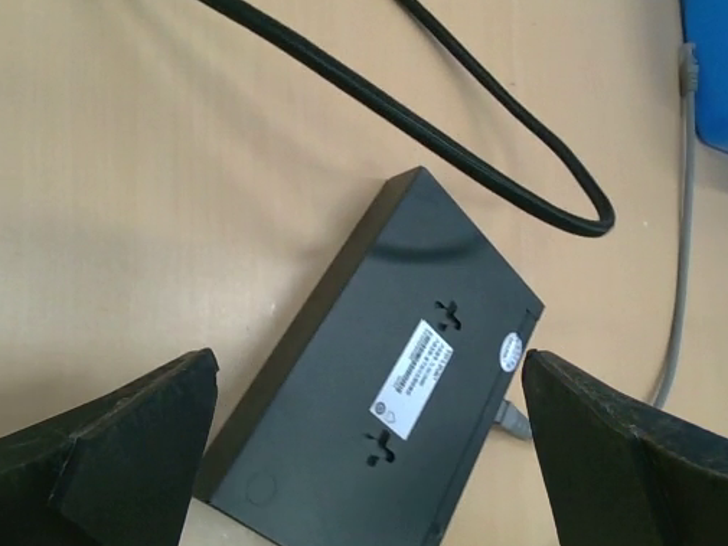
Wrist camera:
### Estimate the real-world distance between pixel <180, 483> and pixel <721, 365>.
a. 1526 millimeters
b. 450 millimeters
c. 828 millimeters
b

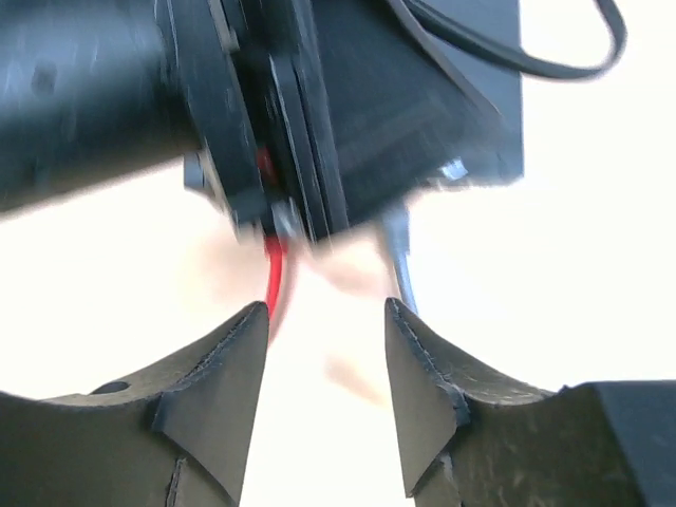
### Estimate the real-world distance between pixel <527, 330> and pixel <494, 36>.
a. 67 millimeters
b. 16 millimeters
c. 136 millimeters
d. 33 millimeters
c

